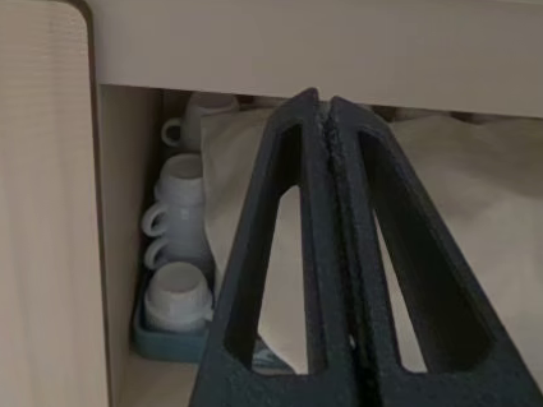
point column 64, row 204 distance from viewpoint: 25.8 inches
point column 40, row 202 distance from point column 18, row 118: 3.1 inches
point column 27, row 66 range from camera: 22.9 inches
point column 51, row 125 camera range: 24.1 inches
